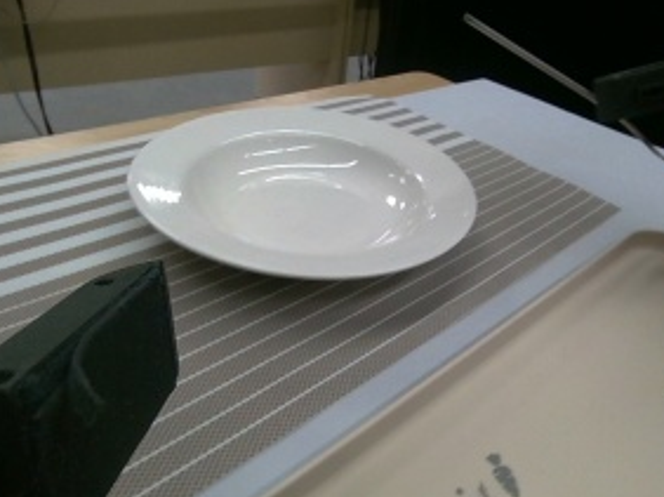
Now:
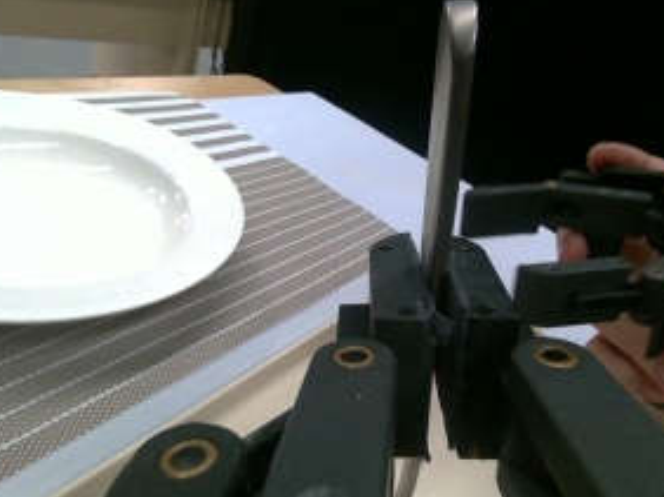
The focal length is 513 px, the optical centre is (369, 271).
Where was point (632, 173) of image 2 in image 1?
moved
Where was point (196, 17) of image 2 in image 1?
[345, 29]
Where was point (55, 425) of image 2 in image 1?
[364, 361]
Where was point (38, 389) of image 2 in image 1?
[344, 335]
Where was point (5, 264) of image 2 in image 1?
[295, 241]
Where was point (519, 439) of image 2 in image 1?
on the gripper
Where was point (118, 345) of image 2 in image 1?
[391, 302]
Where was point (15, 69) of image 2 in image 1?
[196, 102]
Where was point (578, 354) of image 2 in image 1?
on the gripper
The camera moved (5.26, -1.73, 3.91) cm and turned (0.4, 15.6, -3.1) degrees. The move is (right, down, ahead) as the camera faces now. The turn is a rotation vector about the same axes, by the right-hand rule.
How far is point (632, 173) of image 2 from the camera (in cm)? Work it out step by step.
In image 1: it moved, so can't triangulate
Depth ~ 24.7 cm
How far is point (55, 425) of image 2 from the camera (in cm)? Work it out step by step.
In image 1: (364, 361)
Lens distortion: small
Without the rotation = (364, 361) rotated by (-0.4, -15.6, 3.1) degrees = (215, 364)
Parallax in x = 215 - 55 = 160 px
Pixels from centre = 215 - 369 = -154 px
Depth = (focal length * move right - pixels from centre * move ahead) / parallax = (513 * 5.26 - (-154) * 3.91) / 160 = (2698.38 - (-602.14)) / 160 = 3300.52 / 160 = 20.6 cm
